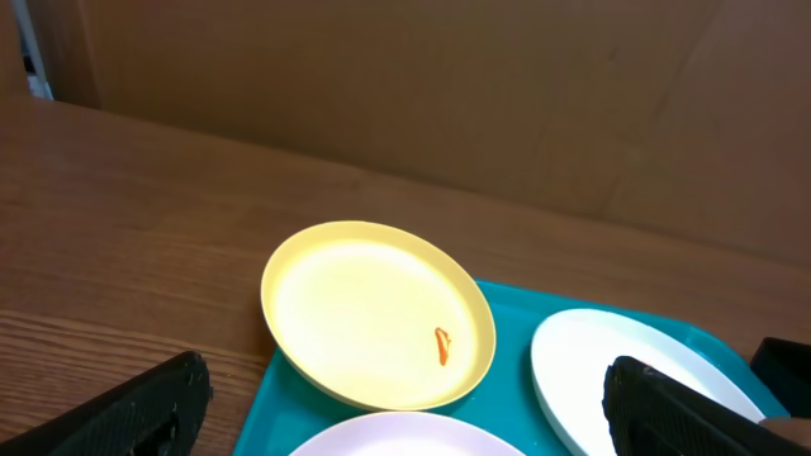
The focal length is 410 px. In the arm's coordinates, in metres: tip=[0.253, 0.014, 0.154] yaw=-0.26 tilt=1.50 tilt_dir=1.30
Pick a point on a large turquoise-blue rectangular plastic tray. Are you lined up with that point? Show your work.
Large turquoise-blue rectangular plastic tray: at (294, 411)
Going straight down, the gripper lands: below the picture
Error right in the picture ≈ -0.033 m
Error up in the picture ≈ 0.100 m
Picture right, in the arm's axes = (cos(yaw), sin(yaw)) = (cos(-0.26), sin(-0.26)) = (0.966, -0.257)
Picture up, in the arm's axes = (-sin(yaw), cos(yaw)) = (0.257, 0.966)
Move = error right · picture right + error up · picture up = -0.033 · (0.966, -0.257) + 0.100 · (0.257, 0.966) = (-0.006, 0.105) m
Target = tip + move = (0.253, 0.014) + (-0.006, 0.105) = (0.247, 0.119) m
Length of the move = √((-0.006)² + 0.105²) = 0.105 m
Lined up (within 0.02 m)? 0.105 ≥ 0.02, so no
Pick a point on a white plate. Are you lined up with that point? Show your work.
White plate: at (584, 336)
Going straight down, the gripper lands: below the picture
Error right in the picture ≈ 0.195 m
Error up in the picture ≈ 0.200 m
Picture right, in the arm's axes = (cos(yaw), sin(yaw)) = (cos(-0.26), sin(-0.26)) = (0.966, -0.257)
Picture up, in the arm's axes = (-sin(yaw), cos(yaw)) = (0.257, 0.966)
Move = error right · picture right + error up · picture up = 0.195 · (0.966, -0.257) + 0.200 · (0.257, 0.966) = (0.240, 0.143) m
Target = tip + move = (0.253, 0.014) + (0.240, 0.143) = (0.493, 0.157) m
Length of the move = √(0.240² + 0.143²) = 0.279 m
Lined up (within 0.02 m)? 0.279 ≥ 0.02, so no
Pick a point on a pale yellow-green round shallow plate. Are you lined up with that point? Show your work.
Pale yellow-green round shallow plate: at (378, 316)
Going straight down, the gripper lands: below the picture
Error right in the picture ≈ 0.012 m
Error up in the picture ≈ 0.187 m
Picture right, in the arm's axes = (cos(yaw), sin(yaw)) = (cos(-0.26), sin(-0.26)) = (0.966, -0.257)
Picture up, in the arm's axes = (-sin(yaw), cos(yaw)) = (0.257, 0.966)
Move = error right · picture right + error up · picture up = 0.012 · (0.966, -0.257) + 0.187 · (0.257, 0.966) = (0.060, 0.178) m
Target = tip + move = (0.253, 0.014) + (0.060, 0.178) = (0.313, 0.192) m
Length of the move = √(0.060² + 0.178²) = 0.188 m
Lined up (within 0.02 m)? 0.188 ≥ 0.02, so no
